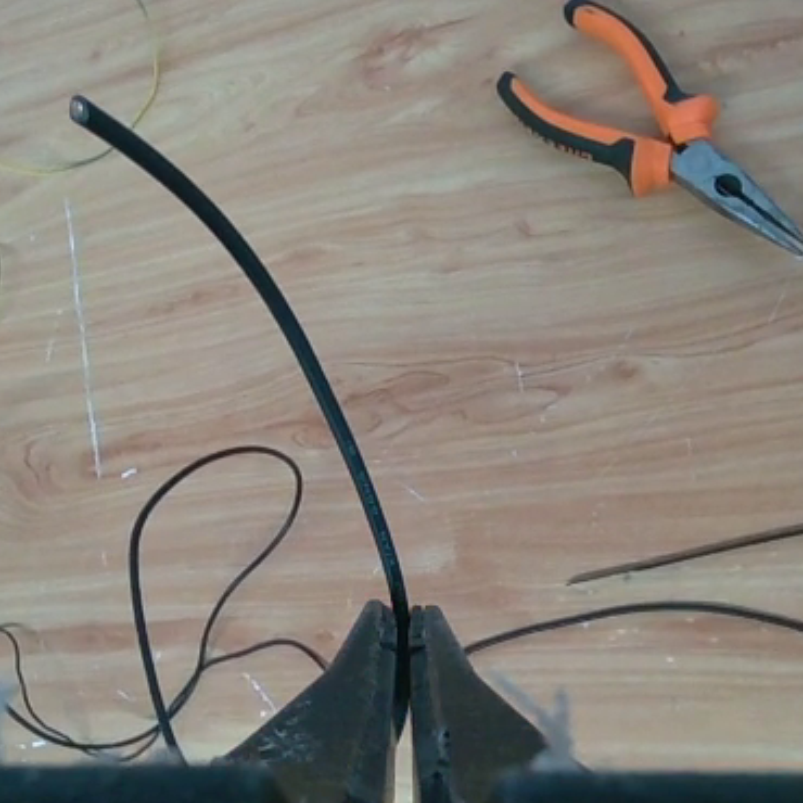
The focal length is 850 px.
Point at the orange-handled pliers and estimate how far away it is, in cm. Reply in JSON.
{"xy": [689, 161], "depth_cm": 35.0}
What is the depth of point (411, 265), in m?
0.408
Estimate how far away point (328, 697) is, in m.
0.100
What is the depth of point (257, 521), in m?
0.419
